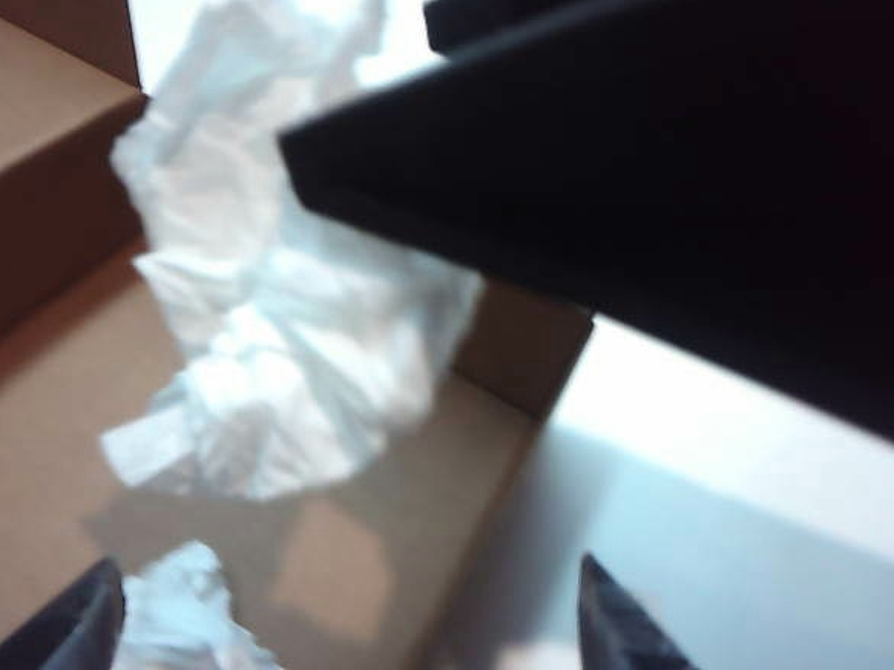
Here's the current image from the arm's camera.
To center the paper ball at pixel (282, 333) on the gripper's axis, what sideways and vertical motion is required?

The planar move that aligns the end effector with the paper ball at pixel (282, 333) is 0.015 m left and 0.015 m up.

Looking down the gripper's axis, how far ahead of the tips is the paper ball at pixel (282, 333)?

The fingertips would draw level with the paper ball at pixel (282, 333) after a forward move of 0.040 m.

